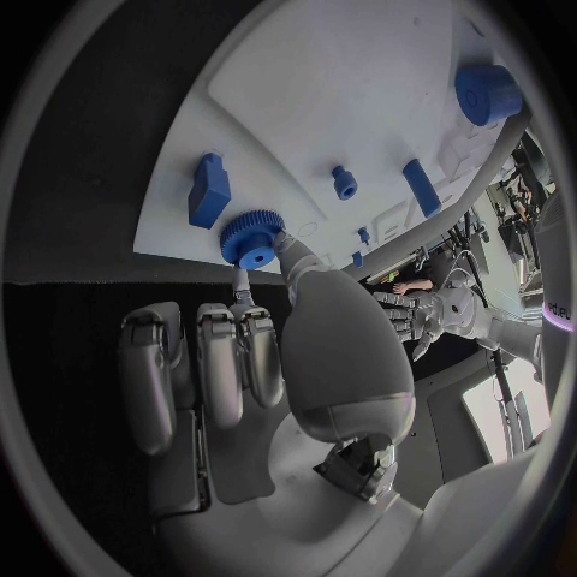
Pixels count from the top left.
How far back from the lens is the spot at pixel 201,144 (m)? Approx. 0.060m.
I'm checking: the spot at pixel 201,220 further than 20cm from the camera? No.
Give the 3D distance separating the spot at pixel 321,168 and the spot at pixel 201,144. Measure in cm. Approx. 6.6cm.
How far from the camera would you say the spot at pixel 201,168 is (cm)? Approx. 6.5cm.
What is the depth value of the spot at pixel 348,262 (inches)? Approx. 14.0in.
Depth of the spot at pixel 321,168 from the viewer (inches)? Approx. 3.3in.
